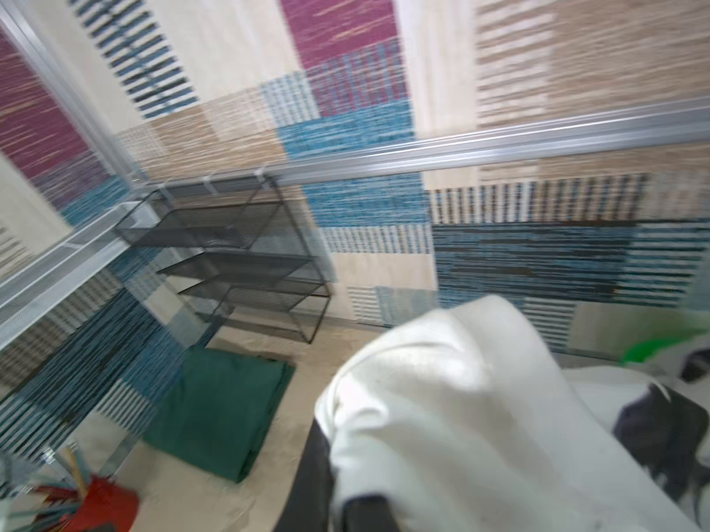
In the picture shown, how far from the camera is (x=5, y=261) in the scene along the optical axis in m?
0.484

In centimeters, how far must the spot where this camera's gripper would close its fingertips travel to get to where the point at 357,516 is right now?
3.6

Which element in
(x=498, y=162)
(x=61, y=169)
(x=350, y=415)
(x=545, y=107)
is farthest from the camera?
(x=61, y=169)

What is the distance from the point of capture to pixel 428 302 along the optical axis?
617mm

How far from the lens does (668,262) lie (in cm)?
41.3

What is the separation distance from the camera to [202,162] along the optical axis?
1.851 feet

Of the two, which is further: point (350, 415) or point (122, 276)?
point (122, 276)

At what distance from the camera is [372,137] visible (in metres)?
0.424

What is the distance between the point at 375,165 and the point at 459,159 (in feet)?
0.373

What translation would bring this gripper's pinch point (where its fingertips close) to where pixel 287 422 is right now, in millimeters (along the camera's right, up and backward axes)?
(-128, -240, -492)

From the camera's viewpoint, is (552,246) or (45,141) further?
(45,141)

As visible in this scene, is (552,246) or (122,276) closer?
(552,246)

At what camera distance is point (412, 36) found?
13.02 inches

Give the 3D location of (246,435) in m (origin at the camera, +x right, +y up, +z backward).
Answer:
(-0.207, -0.301, -0.557)

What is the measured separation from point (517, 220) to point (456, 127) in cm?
15.9

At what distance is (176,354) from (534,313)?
850 mm

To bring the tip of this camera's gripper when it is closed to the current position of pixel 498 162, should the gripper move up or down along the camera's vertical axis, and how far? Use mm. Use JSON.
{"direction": "up", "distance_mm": 167}

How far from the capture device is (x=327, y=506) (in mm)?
62

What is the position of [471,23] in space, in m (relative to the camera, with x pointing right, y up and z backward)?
(0.117, 0.230, -0.309)

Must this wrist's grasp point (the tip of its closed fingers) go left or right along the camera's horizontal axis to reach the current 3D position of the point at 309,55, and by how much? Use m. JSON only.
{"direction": "left", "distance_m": 0.051}

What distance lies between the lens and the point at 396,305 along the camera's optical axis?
65.7 cm

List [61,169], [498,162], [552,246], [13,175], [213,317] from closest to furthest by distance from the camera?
1. [498,162]
2. [552,246]
3. [13,175]
4. [61,169]
5. [213,317]

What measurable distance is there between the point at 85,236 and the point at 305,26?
56.6 cm

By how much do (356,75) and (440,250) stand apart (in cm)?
29.0

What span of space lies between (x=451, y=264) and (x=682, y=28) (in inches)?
13.50

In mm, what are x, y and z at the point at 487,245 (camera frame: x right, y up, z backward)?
(207, 31, -488)

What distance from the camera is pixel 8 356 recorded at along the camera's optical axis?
49.5 centimetres
